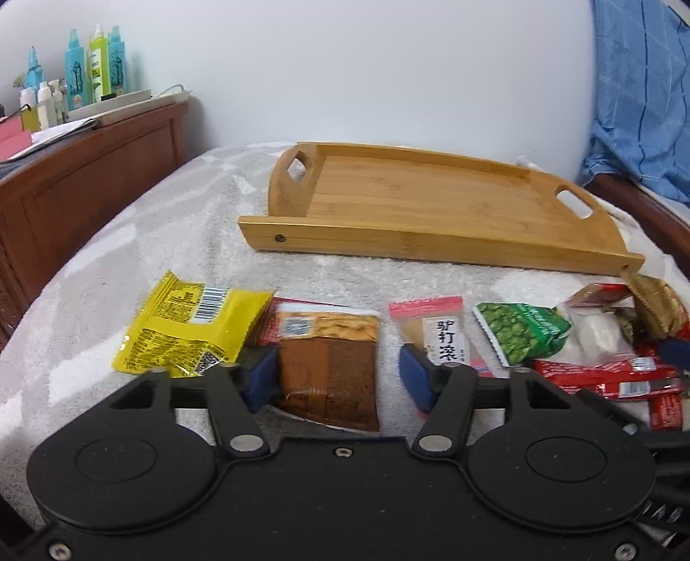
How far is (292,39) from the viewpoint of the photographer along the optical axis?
53.0 centimetres

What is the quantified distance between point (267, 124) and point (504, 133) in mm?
537

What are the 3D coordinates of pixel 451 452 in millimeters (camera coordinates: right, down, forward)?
(22, 37, 57)

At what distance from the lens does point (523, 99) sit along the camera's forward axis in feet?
1.87

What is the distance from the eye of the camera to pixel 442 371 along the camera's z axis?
0.10 metres

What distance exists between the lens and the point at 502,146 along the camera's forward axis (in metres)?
0.65

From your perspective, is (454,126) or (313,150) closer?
(313,150)

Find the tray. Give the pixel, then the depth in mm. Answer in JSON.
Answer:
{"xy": [431, 235], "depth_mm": 219}

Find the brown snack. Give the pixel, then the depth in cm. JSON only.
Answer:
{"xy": [332, 367], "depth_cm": 14.5}

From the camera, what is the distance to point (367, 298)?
0.670 feet

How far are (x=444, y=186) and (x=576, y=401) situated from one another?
32.0 centimetres

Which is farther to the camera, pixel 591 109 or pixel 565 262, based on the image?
pixel 591 109

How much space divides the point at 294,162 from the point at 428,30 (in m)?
0.45

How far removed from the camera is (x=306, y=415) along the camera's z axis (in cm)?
13.3

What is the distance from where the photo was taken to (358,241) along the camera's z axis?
0.23m

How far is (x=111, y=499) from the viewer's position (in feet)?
0.11

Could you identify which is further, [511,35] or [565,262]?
[511,35]

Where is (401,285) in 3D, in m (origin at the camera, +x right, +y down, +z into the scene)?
(0.040, 0.008, 0.215)

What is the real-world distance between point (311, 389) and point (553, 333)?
0.14 metres
